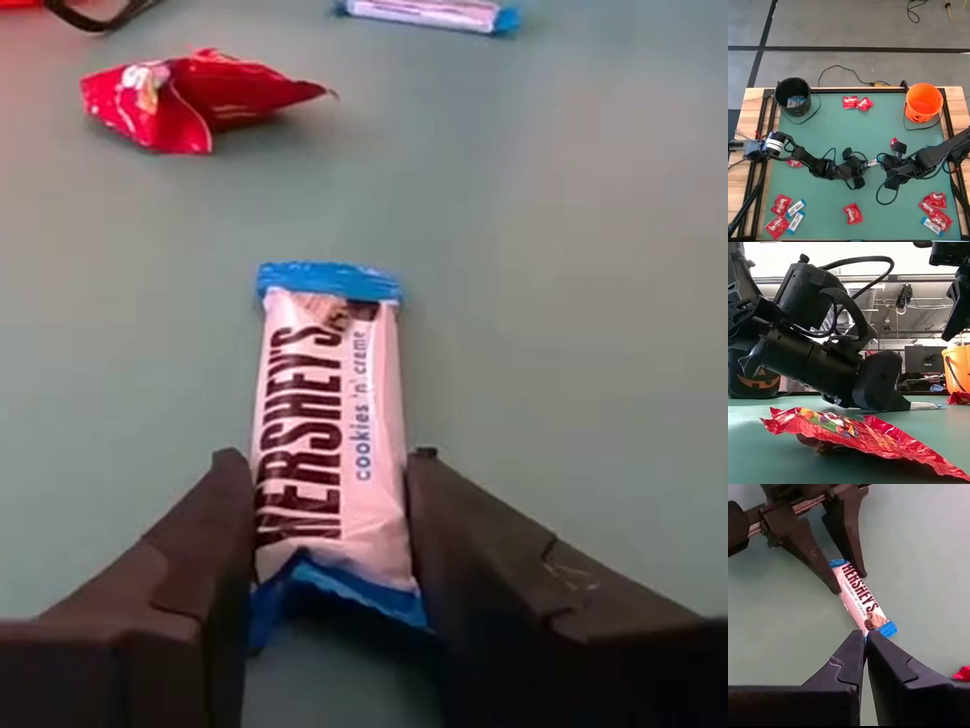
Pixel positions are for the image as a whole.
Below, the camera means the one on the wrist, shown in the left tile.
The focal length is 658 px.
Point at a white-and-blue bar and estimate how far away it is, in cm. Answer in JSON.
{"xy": [330, 456], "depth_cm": 9.8}
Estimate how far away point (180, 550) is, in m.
0.073
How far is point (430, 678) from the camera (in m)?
0.087
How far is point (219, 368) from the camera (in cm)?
12.7
